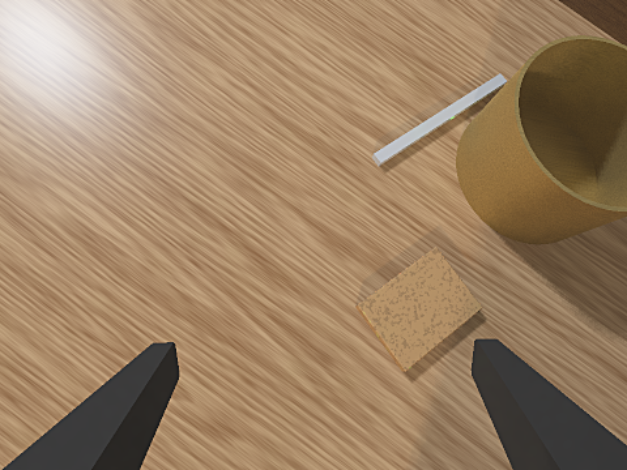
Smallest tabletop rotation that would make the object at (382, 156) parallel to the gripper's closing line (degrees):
35°
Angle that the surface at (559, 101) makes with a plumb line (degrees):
0°
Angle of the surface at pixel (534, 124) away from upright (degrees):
90°
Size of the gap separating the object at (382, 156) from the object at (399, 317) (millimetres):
71 millimetres
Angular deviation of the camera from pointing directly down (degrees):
16°
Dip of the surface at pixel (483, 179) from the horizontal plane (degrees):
90°
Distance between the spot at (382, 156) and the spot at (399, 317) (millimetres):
115 millimetres
